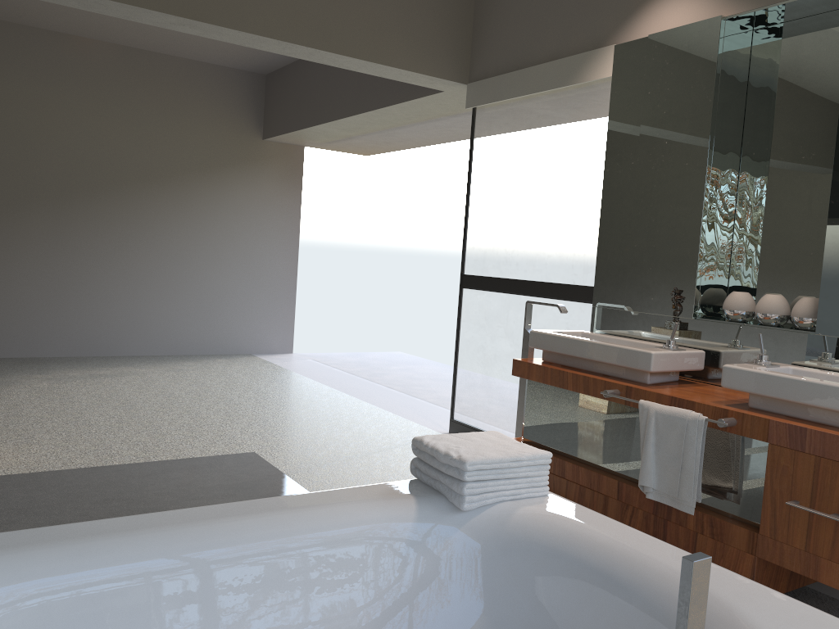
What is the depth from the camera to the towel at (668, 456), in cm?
271.8
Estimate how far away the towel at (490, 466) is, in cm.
217.0
